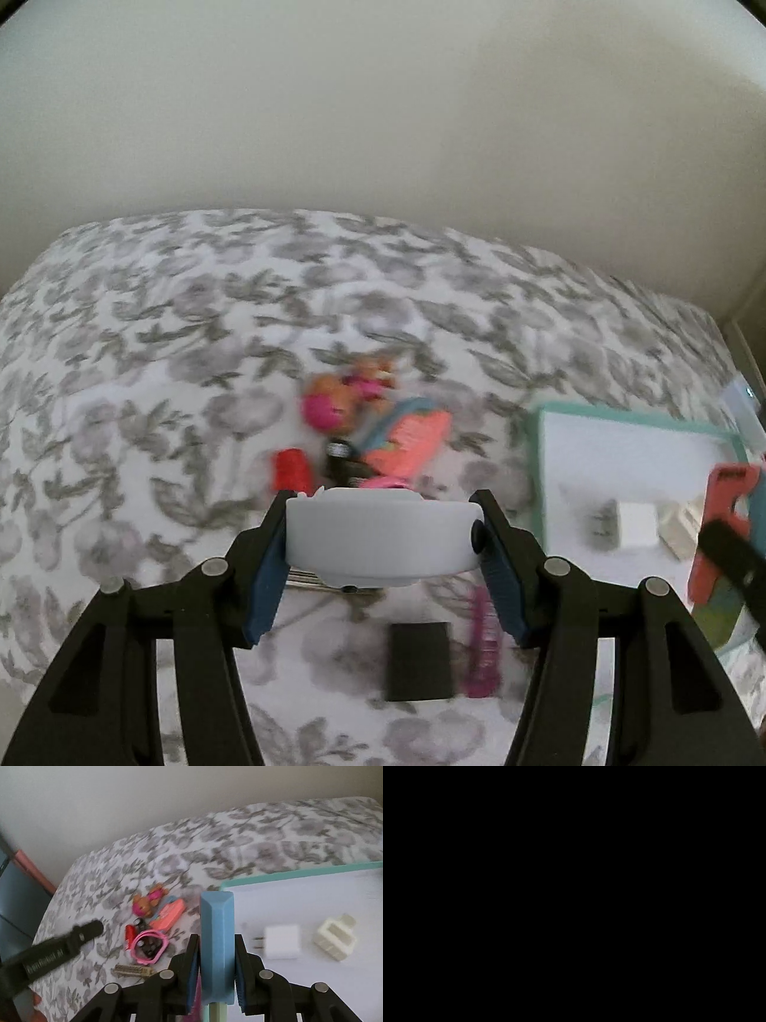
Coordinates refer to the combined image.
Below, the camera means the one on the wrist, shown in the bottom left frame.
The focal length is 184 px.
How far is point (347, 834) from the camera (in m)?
0.283
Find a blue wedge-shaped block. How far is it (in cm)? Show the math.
Location: (218, 944)
Opposite edges: (200, 948), (234, 947)
Span in the image = √((234 - 200)² + (948 - 947)²) = 34 px
Real span ≈ 1.8 cm
Distance = focal length × real span / span in the image = 184 × 1.8 / 34 = 9.7 cm
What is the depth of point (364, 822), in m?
0.284
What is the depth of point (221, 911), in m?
0.095
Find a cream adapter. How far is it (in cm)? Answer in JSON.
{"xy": [334, 939], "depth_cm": 17.1}
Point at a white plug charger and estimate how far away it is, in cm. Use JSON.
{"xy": [281, 942], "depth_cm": 19.9}
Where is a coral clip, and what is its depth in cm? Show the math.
Location: (170, 915)
Opposite edges: (161, 908), (176, 922)
Span in the image = √((176 - 161)² + (922 - 908)²) = 21 px
Real span ≈ 3.3 cm
Distance = focal length × real span / span in the image = 184 × 3.3 / 21 = 28.9 cm
